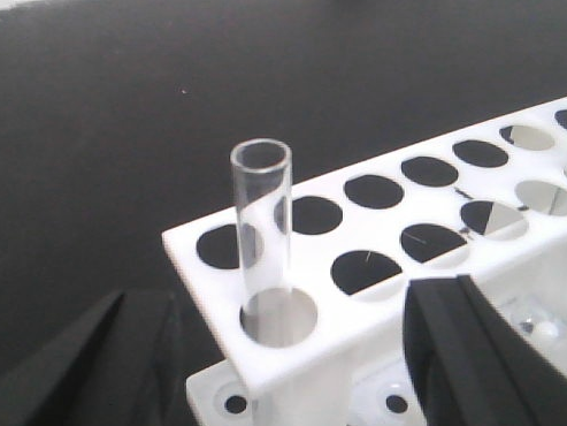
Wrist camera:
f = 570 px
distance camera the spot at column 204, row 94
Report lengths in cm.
47.7 cm
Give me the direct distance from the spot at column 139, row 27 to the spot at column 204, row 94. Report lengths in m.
0.167 m
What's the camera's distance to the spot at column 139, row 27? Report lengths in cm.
58.6 cm
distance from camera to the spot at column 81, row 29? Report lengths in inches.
22.7 in
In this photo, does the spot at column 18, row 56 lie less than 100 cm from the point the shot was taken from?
Yes
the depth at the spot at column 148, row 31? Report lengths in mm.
579 mm
